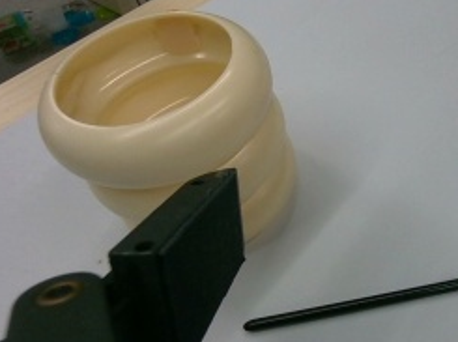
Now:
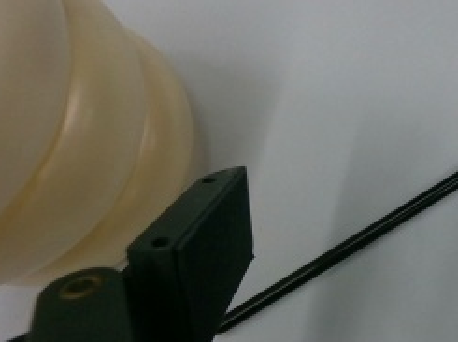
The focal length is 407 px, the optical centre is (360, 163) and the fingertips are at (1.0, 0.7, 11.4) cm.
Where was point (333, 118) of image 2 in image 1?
[383, 217]
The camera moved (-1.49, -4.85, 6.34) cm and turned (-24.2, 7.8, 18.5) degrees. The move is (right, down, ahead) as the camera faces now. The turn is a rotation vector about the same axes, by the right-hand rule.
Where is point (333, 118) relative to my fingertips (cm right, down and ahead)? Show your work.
Same point in image 1: (383, 217)
Lens distortion: small
Corrected for the turn = (383, 217) rotated by (24.2, -7.8, -18.5) degrees = (315, 43)
Parallax in y = 43 - 118 = -75 px
Pixels from centre = 43 - 163 = -120 px
Depth = (focal length * move down - pixels from centre * move ahead) / parallax = (407 * (-4.85) - (-120) * 6.34) / (-75) = (-1973.95 - (-760.8)) / (-75) = -1213.15 / (-75) = 16.2 cm
Right of the camera = (x - centre x) * depth / focal length = (333 - 360) * 16.2 / 407 = -1.1 cm
Down from the camera = (y - centre y) * depth / focal length = (118 - 163) * 16.2 / 407 = -1.8 cm
Offset = (right, down, depth) - fingertips = (-1.1, -1.8, 16.2) - (1.0, 0.7, 11.4) = (-2.1, -2.5, 4.8) cm
Between the fingers? no
